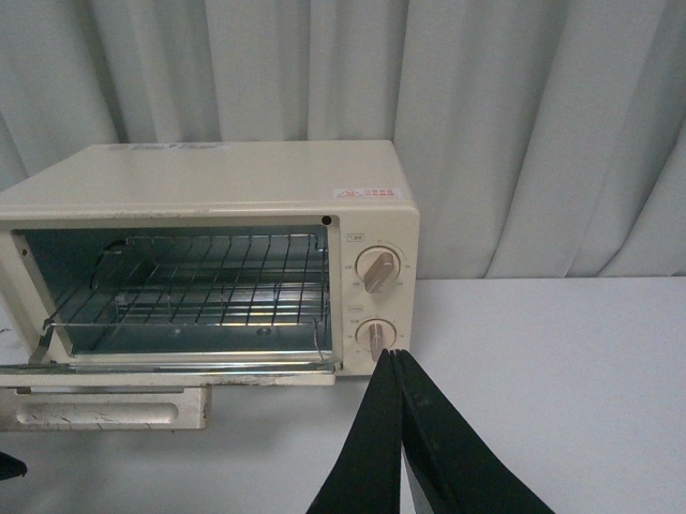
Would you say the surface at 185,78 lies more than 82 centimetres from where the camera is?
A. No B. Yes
A
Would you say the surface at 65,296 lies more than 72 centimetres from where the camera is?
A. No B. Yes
A
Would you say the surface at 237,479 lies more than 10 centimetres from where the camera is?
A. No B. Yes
B
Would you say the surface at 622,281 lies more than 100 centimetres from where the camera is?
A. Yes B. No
B
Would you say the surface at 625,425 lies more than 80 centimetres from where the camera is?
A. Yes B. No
B
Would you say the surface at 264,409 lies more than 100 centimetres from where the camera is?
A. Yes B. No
B
